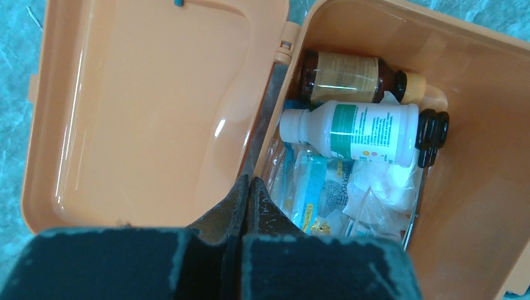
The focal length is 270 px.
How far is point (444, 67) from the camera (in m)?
0.18
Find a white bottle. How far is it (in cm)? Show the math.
Pixel: (359, 131)
Edge pixels: (344, 157), (351, 102)
Size in pixels = √((351 - 344)² + (157 - 102)²) = 55 px
Actual size ≈ 4.0 cm
Depth = focal length · actual size / size in pixels = 270 · 4.0 / 55 = 19.6 cm
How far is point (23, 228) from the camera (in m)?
0.31
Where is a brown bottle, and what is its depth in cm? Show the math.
Pixel: (347, 78)
Edge pixels: (301, 76), (425, 88)
Size in pixels = √((425 - 301)² + (88 - 76)²) = 125 px
Actual size ≈ 9.5 cm
Depth = focal length · actual size / size in pixels = 270 · 9.5 / 125 = 20.5 cm
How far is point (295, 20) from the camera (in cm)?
24.5
